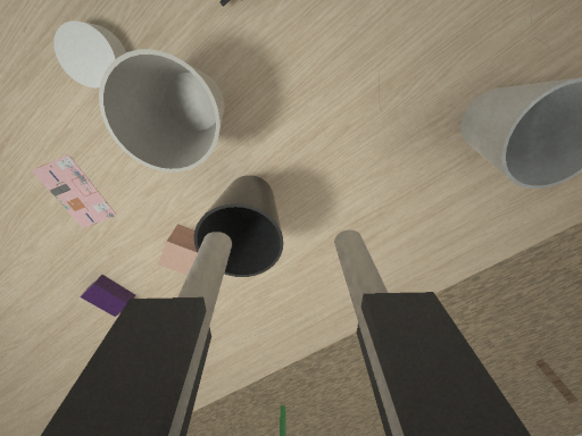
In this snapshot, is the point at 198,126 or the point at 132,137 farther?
the point at 198,126

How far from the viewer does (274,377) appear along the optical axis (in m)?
2.139

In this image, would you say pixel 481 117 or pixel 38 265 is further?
pixel 38 265

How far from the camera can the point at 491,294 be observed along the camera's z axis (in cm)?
174.4

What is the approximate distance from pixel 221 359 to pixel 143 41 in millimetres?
498

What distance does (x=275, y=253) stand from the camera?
0.887 feet

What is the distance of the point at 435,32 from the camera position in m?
0.263

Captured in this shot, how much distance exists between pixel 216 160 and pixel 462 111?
280 mm

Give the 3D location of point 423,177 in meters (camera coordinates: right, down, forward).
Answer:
(0.164, -0.050, 0.337)

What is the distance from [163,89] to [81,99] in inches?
3.63

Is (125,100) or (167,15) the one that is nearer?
(125,100)

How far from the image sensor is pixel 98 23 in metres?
0.253

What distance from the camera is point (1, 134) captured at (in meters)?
0.300

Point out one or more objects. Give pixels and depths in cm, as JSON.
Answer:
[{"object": "cap", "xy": [86, 51], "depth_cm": 24.4}, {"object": "cup", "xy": [160, 109], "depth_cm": 27.5}, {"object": "block", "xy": [179, 250], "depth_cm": 33.3}, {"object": "card", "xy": [74, 191], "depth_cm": 33.4}]

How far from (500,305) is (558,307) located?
0.401m

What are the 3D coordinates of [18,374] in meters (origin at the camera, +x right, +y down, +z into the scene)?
(-0.514, 0.295, 0.515)

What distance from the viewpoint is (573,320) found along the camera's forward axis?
188.8 centimetres

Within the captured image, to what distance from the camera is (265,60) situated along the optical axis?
10.67 inches
